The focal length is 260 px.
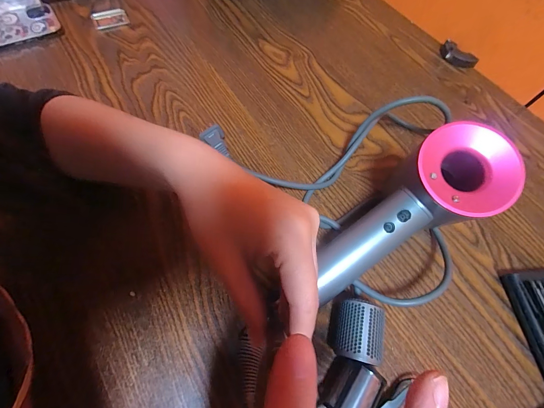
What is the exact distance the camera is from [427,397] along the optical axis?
0.083 m

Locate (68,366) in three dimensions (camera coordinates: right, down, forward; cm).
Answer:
(-16.7, 13.4, 21.7)

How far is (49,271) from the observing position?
0.232 meters

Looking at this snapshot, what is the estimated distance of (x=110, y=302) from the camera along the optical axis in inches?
9.40

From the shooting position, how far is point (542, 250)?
28.9cm

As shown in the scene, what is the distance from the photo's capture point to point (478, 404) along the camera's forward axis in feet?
0.740

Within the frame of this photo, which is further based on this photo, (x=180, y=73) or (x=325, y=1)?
(x=325, y=1)

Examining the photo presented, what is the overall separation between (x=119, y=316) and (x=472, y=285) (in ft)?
1.121

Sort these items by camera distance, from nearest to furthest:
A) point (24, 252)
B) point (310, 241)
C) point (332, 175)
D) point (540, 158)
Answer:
1. point (310, 241)
2. point (24, 252)
3. point (332, 175)
4. point (540, 158)

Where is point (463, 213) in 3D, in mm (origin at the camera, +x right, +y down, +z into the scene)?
(142, 7, 196)

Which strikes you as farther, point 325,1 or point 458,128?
point 325,1

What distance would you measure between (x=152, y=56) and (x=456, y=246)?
0.471 meters

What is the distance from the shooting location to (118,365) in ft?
0.718

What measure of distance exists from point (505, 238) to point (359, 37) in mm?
362

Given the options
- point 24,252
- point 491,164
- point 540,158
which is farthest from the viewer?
point 540,158

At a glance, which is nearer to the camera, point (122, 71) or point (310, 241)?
point (310, 241)

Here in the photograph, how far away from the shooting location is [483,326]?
0.828 ft

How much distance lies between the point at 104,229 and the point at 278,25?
412mm

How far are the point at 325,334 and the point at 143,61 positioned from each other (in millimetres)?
428

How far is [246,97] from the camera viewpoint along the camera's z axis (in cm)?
36.6

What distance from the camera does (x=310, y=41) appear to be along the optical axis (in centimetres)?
42.6

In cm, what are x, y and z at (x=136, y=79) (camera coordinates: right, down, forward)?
(-18.6, -17.1, 36.2)

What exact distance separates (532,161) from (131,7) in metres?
0.653
